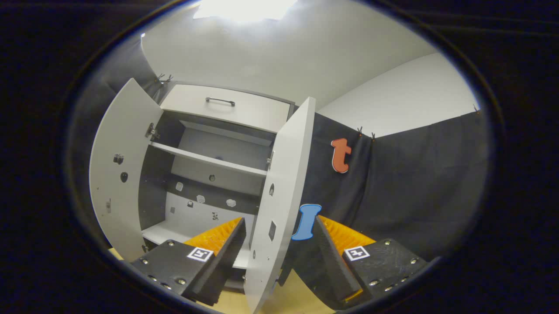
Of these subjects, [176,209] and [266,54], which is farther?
[266,54]

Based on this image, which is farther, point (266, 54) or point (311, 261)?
point (266, 54)

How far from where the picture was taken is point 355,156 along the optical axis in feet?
3.029

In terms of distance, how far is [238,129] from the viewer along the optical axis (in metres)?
0.490

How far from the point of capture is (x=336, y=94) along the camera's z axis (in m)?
2.196

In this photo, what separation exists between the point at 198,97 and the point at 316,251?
3.788 ft

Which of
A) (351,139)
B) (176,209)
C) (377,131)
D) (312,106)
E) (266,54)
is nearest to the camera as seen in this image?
(312,106)

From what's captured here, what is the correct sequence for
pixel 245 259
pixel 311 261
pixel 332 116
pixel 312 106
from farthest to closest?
1. pixel 332 116
2. pixel 311 261
3. pixel 245 259
4. pixel 312 106

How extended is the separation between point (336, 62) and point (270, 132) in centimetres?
198.3

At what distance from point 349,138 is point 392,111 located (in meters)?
0.776

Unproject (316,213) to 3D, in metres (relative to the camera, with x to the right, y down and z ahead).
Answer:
(0.224, 0.371, 0.769)

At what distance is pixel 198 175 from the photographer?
0.632m

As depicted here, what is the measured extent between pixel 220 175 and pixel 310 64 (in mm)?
2096

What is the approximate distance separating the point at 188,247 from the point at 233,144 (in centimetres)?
68.8

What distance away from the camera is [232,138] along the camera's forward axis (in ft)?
2.300

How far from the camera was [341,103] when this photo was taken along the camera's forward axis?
2090mm

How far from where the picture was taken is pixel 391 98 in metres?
1.105

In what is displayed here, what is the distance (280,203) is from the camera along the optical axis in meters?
0.236

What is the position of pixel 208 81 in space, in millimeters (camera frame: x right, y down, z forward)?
(-1369, -1704, 2011)

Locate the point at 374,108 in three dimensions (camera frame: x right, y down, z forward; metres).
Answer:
(1.163, -0.711, 1.317)

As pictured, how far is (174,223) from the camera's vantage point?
1.742 ft

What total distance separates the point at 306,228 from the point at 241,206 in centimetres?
41.5

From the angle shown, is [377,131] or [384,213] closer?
[384,213]
